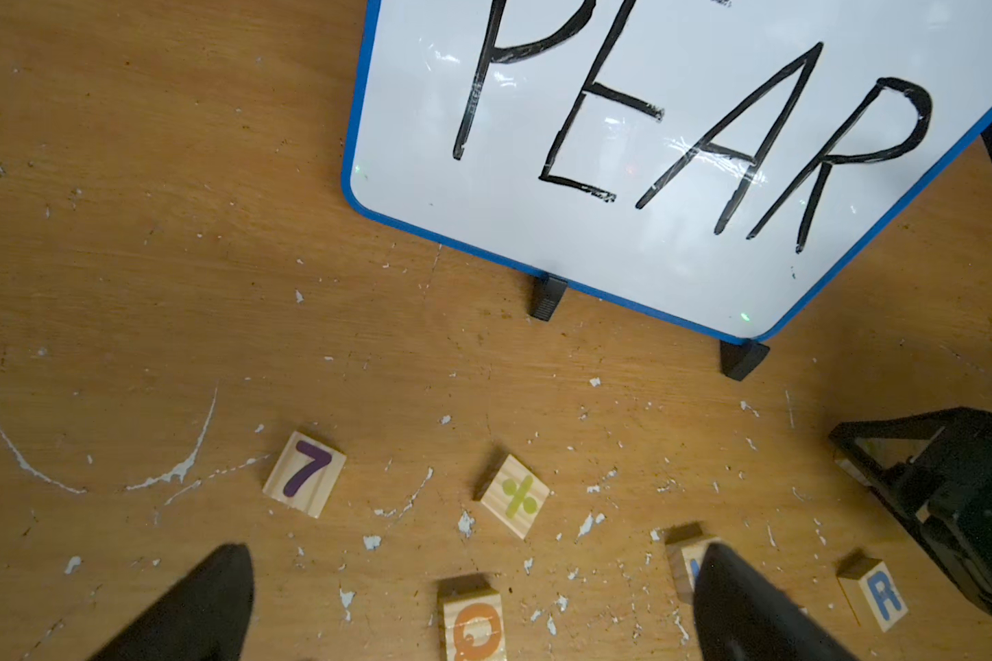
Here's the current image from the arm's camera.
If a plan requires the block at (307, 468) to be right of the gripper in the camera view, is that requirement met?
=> no
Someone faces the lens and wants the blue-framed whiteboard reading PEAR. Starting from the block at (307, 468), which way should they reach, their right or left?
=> left
